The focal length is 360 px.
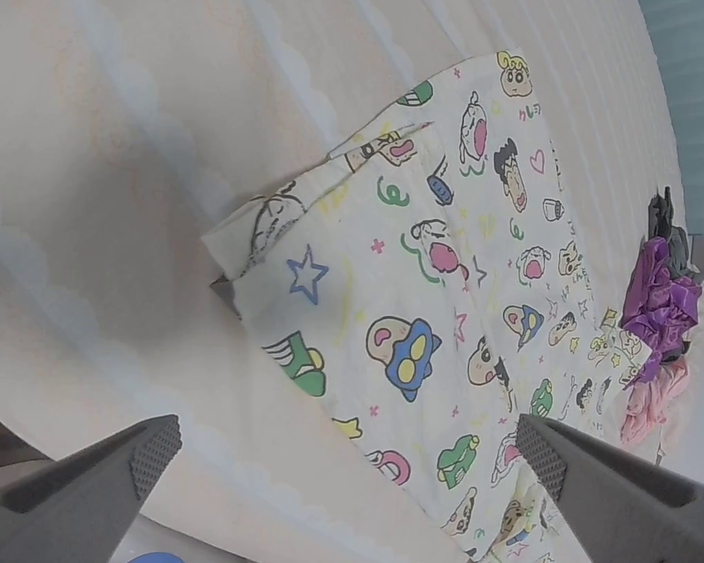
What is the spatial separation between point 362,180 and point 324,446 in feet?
0.48

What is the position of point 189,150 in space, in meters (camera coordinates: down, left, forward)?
(-0.056, 0.071, 0.141)

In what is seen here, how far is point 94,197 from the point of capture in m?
0.12

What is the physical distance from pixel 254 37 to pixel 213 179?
7.7cm

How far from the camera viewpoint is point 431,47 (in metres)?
0.22

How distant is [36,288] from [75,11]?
0.382 feet

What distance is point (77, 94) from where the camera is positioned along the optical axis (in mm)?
110

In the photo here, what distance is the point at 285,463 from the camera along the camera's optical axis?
183mm

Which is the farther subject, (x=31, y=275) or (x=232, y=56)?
(x=232, y=56)

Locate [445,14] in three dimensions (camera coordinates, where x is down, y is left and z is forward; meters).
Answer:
(-0.206, -0.074, 0.230)

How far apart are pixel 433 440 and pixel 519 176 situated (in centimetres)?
23.0

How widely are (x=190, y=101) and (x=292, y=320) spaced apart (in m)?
0.11

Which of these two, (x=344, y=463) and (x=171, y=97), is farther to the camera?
(x=344, y=463)

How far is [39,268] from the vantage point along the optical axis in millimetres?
110

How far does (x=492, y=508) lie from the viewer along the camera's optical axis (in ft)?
1.01

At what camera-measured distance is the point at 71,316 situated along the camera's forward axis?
0.12 m

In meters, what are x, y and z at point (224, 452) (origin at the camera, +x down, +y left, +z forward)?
(0.085, 0.062, 0.163)

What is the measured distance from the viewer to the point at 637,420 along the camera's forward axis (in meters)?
0.63

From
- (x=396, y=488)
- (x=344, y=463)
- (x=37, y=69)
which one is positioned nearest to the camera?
(x=37, y=69)

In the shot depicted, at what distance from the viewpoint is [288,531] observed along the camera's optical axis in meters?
0.19

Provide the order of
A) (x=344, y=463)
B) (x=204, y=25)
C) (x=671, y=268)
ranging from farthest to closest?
(x=671, y=268), (x=344, y=463), (x=204, y=25)

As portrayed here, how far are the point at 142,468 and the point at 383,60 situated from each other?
234 mm

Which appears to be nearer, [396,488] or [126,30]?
[126,30]
